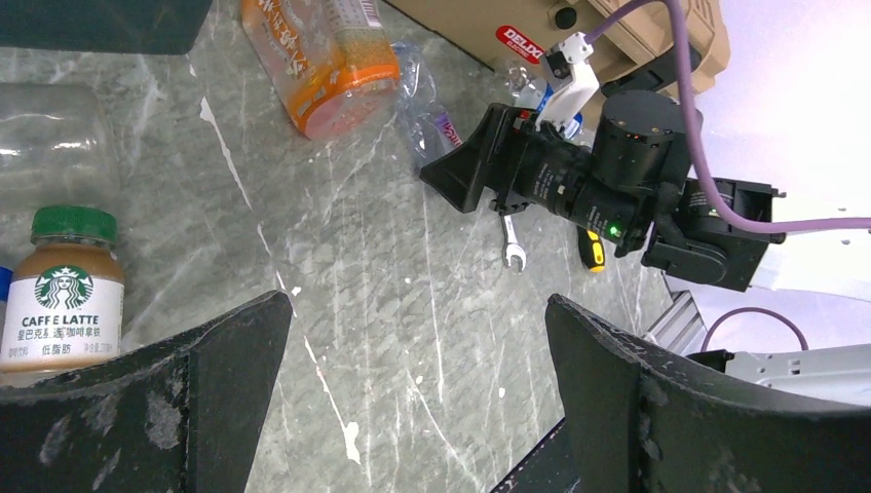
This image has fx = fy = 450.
Q1. Give me the fingertip distance to the orange bottle.
A1. 267 millimeters

